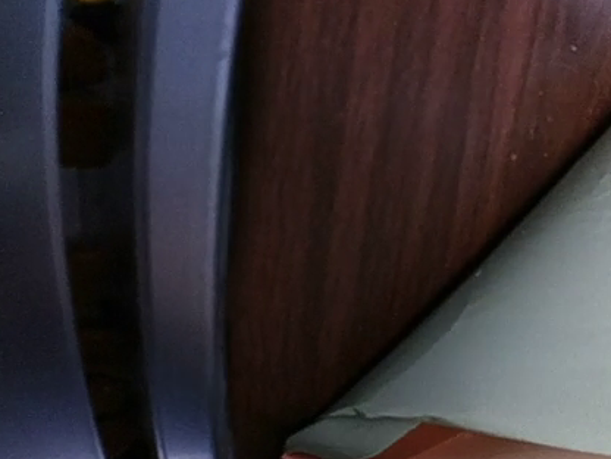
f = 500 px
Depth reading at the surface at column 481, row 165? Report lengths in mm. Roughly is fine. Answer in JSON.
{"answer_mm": 89}
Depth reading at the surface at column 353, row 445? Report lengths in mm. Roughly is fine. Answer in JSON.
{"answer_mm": 83}
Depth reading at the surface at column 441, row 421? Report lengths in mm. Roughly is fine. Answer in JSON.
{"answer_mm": 82}
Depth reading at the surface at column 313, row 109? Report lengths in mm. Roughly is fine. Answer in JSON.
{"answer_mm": 63}
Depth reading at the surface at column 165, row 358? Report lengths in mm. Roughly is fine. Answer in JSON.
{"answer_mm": 66}
